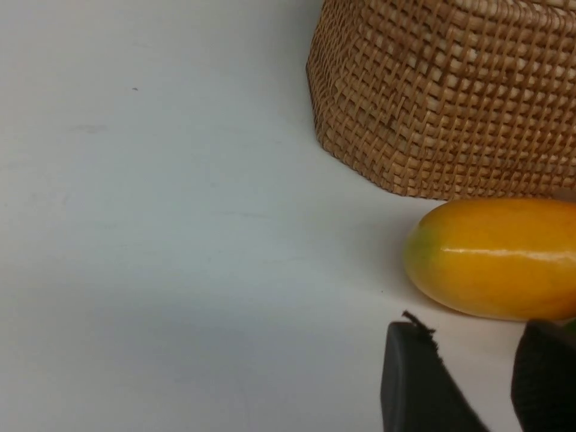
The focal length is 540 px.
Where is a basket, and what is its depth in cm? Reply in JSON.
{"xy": [477, 92], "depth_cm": 27.8}
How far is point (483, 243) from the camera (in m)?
0.233
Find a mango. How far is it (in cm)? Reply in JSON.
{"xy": [515, 258], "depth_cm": 23.2}
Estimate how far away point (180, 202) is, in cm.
28.4
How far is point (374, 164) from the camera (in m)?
0.324
